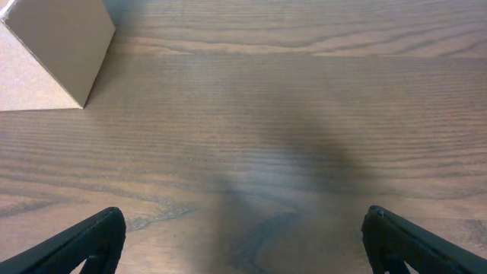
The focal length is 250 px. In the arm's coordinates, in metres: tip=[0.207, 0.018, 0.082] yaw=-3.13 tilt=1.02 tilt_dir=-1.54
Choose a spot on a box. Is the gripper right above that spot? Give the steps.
Box: pixel (56, 31)
Going straight down, the gripper lands at: (246, 260)
Error right in the picture ≈ -0.162 m
Error up in the picture ≈ 0.169 m
Picture right, in the arm's axes = (cos(yaw), sin(yaw)) = (cos(-3.13), sin(-3.13)) = (-1.000, -0.012)
Picture up, in the arm's axes = (-sin(yaw), cos(yaw)) = (0.012, -1.000)
Move = error right × picture right + error up × picture up = -0.162 × (-1.000, -0.012) + 0.169 × (0.012, -1.000) = (0.164, -0.167) m
Goal = tip + move = (0.207, 0.018) + (0.164, -0.167) = (0.371, -0.149) m
Distance to move = √(0.164² + (-0.167)²) = 0.234 m
Lined up (within 0.02 m)? 0.234 ≥ 0.02, so no
